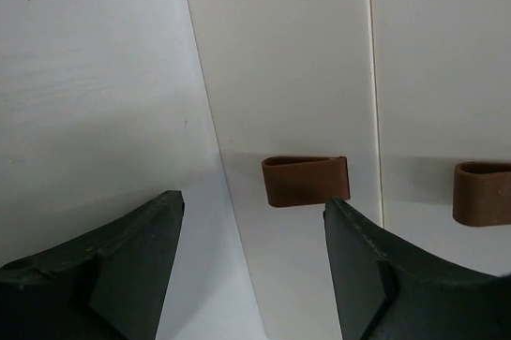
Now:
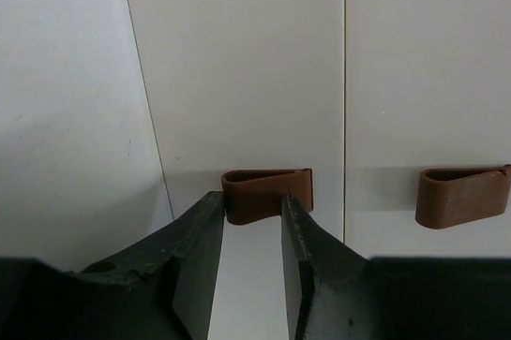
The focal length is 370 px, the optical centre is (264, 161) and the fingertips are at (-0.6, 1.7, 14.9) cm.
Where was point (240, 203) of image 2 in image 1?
[278, 187]
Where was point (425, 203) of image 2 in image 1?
[460, 198]
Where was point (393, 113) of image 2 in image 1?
[423, 101]
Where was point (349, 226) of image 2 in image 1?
[387, 217]
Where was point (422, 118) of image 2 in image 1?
[456, 106]
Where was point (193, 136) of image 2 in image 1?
[242, 121]
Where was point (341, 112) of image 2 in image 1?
[372, 101]
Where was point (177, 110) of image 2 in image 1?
[229, 98]
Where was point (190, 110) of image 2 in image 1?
[239, 98]
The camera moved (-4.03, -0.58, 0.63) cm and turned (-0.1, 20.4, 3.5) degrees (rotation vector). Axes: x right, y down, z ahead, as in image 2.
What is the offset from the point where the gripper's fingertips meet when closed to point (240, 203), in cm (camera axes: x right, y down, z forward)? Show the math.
Same point in image 1: (278, 187)
Lens distortion: small
Without the rotation = (278, 187) rotated by (0.1, -20.4, -3.5) degrees = (144, 191)
Parallax in x = 144 - 240 = -96 px
Pixels from centre = 144 - 264 = -120 px
Depth = (focal length * move right - pixels from centre * move ahead) / parallax = (370 * (-4.03) - (-120) * 0.63) / (-96) = (-1491.1 - (-75.6)) / (-96) = -1415.5 / (-96) = 14.7 cm
Right of the camera = (x - centre x) * depth / focal length = (240 - 264) * 14.7 / 370 = -1.0 cm
Down from the camera = (y - centre y) * depth / focal length = (203 - 161) * 14.7 / 370 = 1.7 cm
From the fingertips = (right, down, depth) - fingertips = (-1.0, 1.7, 14.7) - (-0.6, 1.7, 14.9) = (-0.4, 0.0, -0.2) cm
Would closing now pinch that exact spot? yes
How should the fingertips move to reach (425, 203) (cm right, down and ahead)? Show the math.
Same point in image 1: (460, 198)
Lens distortion: small
Without the rotation = (460, 198) rotated by (0.1, -20.4, -3.5) degrees = (314, 186)
Parallax in x = 314 - 425 = -111 px
Pixels from centre = 314 - 264 = 50 px
Depth = (focal length * move right - pixels from centre * move ahead) / parallax = (370 * (-4.03) - 50 * 0.63) / (-111) = (-1491.1 - 31.5) / (-111) = -1522.6 / (-111) = 13.7 cm
Right of the camera = (x - centre x) * depth / focal length = (425 - 264) * 13.7 / 370 = 6.0 cm
Down from the camera = (y - centre y) * depth / focal length = (203 - 161) * 13.7 / 370 = 1.6 cm
From the fingertips = (right, down, depth) - fingertips = (6.0, 1.6, 13.7) - (-0.6, 1.7, 14.9) = (6.6, -0.1, -1.2) cm
Would closing now pinch that exact spot? no
